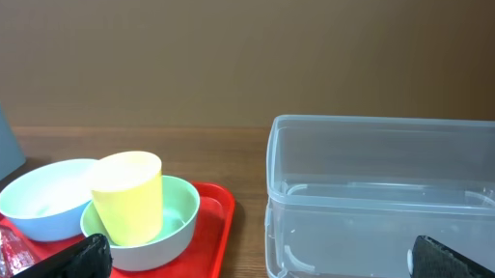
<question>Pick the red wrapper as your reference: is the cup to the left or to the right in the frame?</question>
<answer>Right</answer>
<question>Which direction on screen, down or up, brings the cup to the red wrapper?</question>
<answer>Down</answer>
